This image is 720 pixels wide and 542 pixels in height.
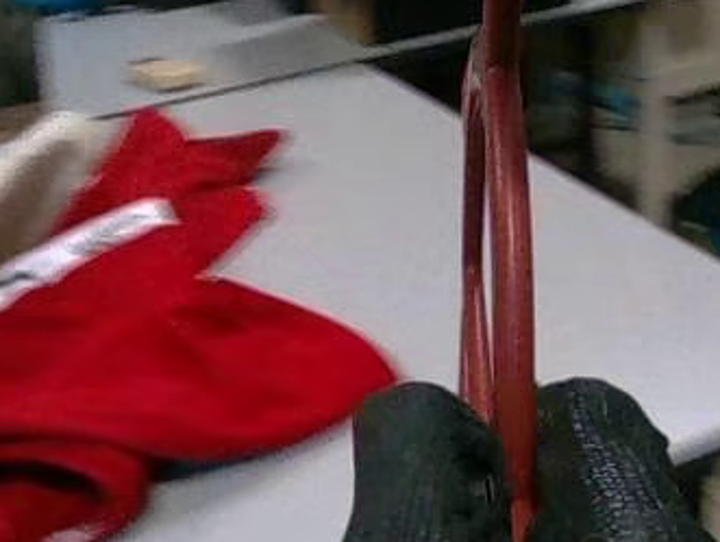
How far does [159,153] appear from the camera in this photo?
0.674m

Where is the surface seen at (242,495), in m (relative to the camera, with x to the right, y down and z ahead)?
(-0.049, 0.092, 0.359)

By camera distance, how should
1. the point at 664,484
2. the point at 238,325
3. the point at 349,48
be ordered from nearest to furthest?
1. the point at 664,484
2. the point at 238,325
3. the point at 349,48

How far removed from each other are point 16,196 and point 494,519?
47.2 centimetres

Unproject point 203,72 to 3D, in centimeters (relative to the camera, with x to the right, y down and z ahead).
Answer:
(-17.9, -22.4, 103.7)

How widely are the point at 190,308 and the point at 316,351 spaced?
0.066 metres

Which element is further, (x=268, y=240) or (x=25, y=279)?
(x=268, y=240)

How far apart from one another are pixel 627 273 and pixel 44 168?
1.105 ft

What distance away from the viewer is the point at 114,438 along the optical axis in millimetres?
346

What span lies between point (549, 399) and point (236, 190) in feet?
1.888

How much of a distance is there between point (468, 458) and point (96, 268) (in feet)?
1.354

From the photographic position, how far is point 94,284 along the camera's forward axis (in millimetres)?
453

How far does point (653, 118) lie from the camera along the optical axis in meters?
1.145

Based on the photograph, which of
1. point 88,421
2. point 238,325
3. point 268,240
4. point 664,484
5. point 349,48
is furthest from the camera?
point 349,48

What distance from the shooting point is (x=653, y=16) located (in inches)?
42.73

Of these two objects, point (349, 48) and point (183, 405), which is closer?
point (183, 405)

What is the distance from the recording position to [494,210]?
93mm

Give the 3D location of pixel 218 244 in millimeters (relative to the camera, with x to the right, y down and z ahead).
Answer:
(-93, -16, 586)

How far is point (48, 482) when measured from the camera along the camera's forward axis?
352 millimetres

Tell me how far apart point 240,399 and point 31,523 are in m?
0.094

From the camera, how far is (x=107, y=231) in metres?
0.492

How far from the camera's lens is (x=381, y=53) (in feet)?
3.292

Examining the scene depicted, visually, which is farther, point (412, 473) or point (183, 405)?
point (183, 405)
